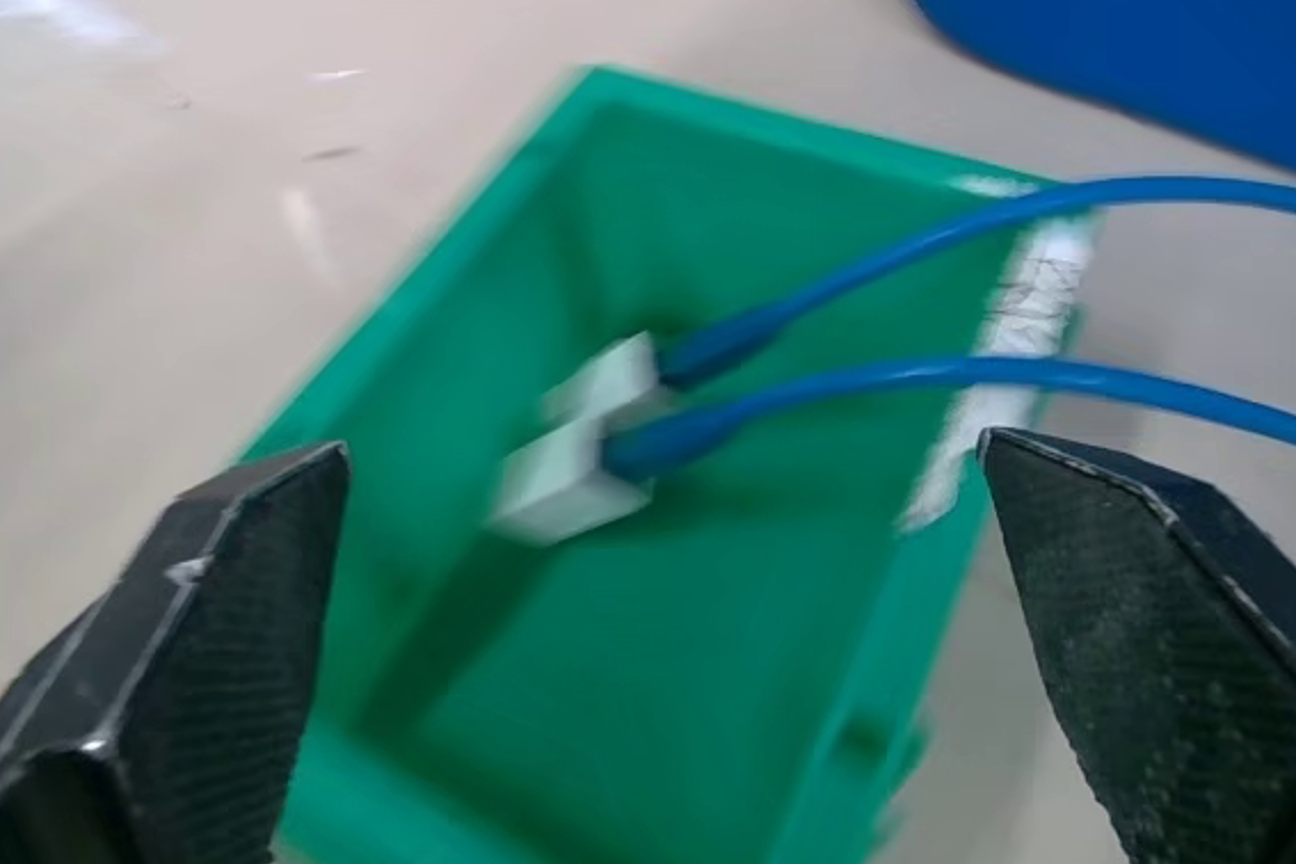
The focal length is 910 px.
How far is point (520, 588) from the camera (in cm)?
20.4
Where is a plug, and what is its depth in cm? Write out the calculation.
Position in the image: (556, 492)
Opposite edges: (537, 443), (581, 531)
Size in the image = sqrt((581 - 537)**2 + (531 - 443)**2) = 98 px
Real size ~ 2.2 cm
Depth = focal length * real size / size in the image = 910 * 2.2 / 98 = 20.4 cm
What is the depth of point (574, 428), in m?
0.198
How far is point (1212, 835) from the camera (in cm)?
6.5
